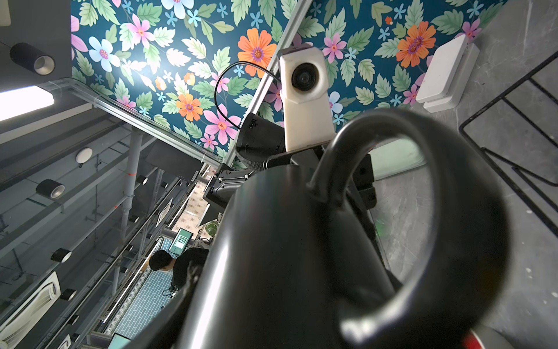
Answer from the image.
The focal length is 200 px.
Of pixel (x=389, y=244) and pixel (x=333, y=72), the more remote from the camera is pixel (x=333, y=72).
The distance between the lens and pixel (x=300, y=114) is 0.171 m.
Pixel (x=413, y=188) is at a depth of 0.430 m.
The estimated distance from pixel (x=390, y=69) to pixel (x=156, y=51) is 0.702 m.
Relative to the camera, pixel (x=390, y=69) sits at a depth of 0.577 m.
